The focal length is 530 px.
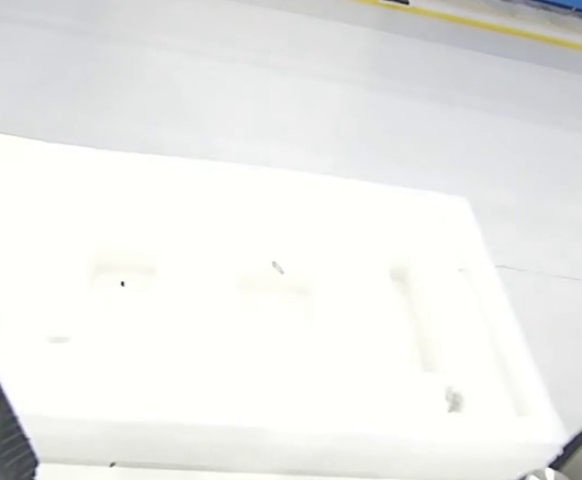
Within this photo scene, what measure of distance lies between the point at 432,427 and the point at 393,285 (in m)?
0.095

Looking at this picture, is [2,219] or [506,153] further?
[506,153]

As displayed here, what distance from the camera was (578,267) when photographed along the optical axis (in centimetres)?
145.5

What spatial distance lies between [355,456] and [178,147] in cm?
140.2

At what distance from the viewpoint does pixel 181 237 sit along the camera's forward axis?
0.307 m

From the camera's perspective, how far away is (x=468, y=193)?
5.318ft

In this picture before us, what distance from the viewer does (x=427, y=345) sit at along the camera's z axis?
0.265 metres

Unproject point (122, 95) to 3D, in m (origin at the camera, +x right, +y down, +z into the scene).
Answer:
(-0.526, -0.437, 1.682)

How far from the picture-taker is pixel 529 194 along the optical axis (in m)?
1.677

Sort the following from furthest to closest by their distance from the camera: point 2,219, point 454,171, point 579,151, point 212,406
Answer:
point 579,151 → point 454,171 → point 2,219 → point 212,406

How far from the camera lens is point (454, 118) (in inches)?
76.18

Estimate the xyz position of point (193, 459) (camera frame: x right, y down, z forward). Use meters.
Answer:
(-0.048, 0.102, 0.229)

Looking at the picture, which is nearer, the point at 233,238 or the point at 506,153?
the point at 233,238

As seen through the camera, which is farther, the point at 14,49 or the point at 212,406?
the point at 14,49

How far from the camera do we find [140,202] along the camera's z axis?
31.8cm

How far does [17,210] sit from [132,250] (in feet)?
0.388

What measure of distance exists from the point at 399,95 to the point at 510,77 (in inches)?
23.70

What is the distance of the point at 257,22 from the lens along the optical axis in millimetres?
2197

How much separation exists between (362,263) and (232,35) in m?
1.951

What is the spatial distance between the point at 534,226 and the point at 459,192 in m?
0.242

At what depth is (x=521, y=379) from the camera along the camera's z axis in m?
0.257

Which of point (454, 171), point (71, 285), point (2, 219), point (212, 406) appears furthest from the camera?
point (454, 171)

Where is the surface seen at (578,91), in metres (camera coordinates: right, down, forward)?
(1.205, -0.628, 2.309)
